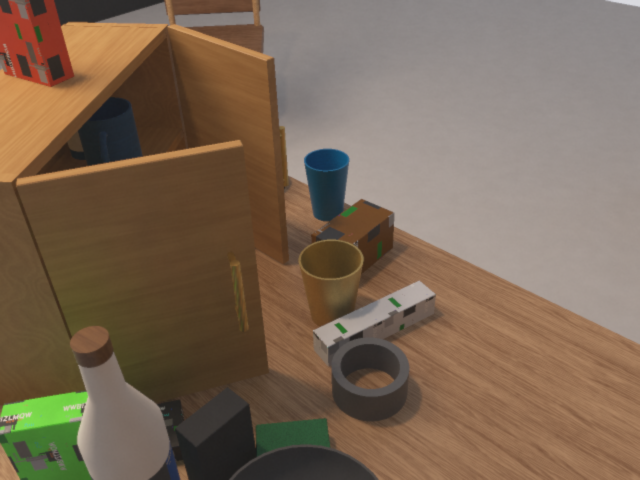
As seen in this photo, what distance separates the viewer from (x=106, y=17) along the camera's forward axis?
14.721ft

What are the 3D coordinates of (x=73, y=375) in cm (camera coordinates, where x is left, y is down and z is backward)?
(30.1, 16.6, -77.5)

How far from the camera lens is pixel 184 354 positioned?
79.5 cm

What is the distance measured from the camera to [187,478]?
0.742 metres

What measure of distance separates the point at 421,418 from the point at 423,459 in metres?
0.059

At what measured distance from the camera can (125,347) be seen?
75.9 centimetres

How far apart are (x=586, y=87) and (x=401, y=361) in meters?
2.996

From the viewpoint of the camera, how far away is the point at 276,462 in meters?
0.698

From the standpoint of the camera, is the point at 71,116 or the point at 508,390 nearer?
the point at 71,116

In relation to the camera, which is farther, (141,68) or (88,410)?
(141,68)

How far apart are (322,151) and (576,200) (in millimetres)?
1689

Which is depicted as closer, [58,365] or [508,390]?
[58,365]

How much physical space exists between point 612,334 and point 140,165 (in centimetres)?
69.0

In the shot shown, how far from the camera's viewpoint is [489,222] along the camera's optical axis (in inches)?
94.20

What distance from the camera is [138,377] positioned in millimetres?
793

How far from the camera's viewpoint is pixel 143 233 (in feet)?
2.221

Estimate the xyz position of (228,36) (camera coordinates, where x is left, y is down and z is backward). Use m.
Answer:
(0.400, -0.890, -2.774)

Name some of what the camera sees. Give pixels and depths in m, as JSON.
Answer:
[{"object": "box", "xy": [375, 319], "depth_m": 0.888}]
